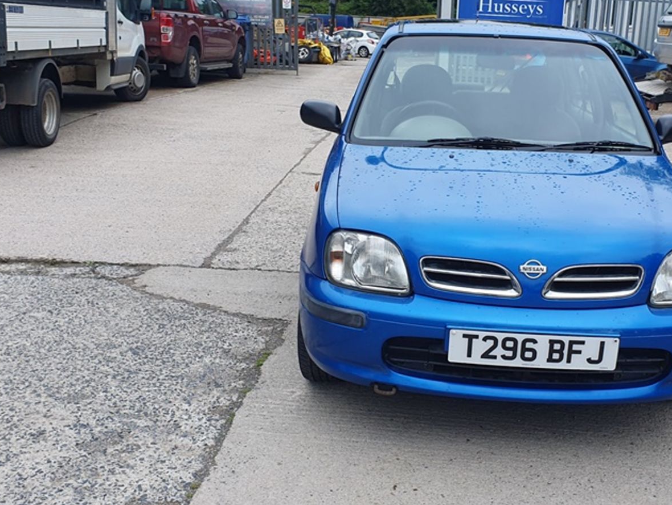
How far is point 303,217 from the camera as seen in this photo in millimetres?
6857

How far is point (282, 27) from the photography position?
2370 cm

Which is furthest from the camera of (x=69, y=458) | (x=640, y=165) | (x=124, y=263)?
(x=124, y=263)

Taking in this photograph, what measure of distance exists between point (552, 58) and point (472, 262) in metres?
1.91

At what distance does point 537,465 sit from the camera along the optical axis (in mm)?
3009

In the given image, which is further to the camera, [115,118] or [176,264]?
[115,118]

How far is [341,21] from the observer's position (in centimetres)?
5689

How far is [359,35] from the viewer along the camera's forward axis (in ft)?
133

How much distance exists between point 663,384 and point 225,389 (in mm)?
1804

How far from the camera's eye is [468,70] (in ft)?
14.2

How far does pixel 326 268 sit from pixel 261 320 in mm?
1459

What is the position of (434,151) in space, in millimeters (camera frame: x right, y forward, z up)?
(446, 3779, 455)

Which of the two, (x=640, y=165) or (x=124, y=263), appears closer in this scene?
(x=640, y=165)

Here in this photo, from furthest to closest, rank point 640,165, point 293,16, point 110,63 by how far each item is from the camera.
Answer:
1. point 293,16
2. point 110,63
3. point 640,165

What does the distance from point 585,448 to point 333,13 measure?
30562 mm

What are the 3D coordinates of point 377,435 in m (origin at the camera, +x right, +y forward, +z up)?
(0.16, 3.23, -0.70)

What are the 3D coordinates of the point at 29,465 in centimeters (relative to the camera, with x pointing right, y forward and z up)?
(-106, 300, -74)

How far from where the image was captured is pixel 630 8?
2295 centimetres

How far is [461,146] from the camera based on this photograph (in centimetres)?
385

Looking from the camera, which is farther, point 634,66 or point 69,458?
point 634,66

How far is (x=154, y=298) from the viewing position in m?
4.83

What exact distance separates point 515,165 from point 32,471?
2211 millimetres

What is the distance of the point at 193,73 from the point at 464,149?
47.6 feet
